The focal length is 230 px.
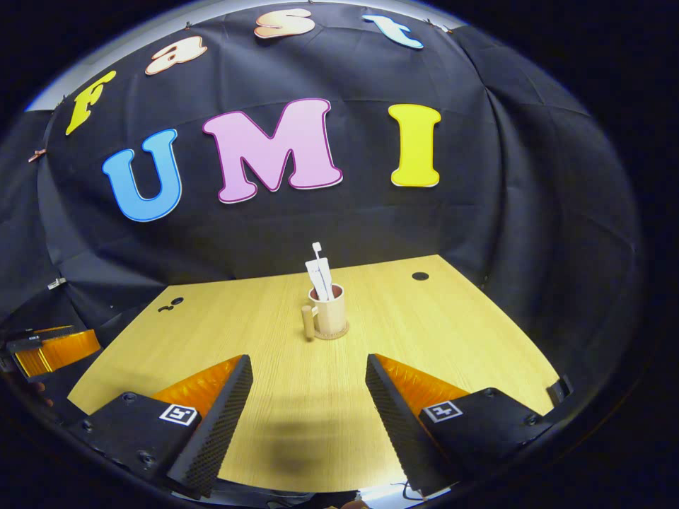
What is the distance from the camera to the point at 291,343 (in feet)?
1.50

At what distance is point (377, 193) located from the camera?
66.9cm

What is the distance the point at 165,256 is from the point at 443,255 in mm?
1042

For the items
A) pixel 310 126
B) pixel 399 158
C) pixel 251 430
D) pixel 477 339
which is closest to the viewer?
pixel 251 430

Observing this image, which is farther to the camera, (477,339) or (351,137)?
(351,137)

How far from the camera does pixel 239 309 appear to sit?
601 mm

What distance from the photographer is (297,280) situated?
2.483 feet

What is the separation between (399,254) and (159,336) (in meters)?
0.83

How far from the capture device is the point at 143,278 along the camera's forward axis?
2.177 ft

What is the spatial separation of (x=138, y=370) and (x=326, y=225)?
2.352 feet

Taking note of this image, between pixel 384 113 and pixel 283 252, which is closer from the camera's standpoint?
pixel 384 113

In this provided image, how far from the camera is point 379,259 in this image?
2.617 feet

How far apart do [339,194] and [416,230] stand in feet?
0.99

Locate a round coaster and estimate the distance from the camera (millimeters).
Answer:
[337, 334], 482 millimeters

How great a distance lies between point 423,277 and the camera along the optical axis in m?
0.68

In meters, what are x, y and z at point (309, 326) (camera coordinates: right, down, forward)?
(-0.060, 0.172, 0.452)

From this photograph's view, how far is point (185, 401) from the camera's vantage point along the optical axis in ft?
0.22

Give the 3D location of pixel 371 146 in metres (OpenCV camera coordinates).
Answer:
(0.103, -0.351, 0.589)
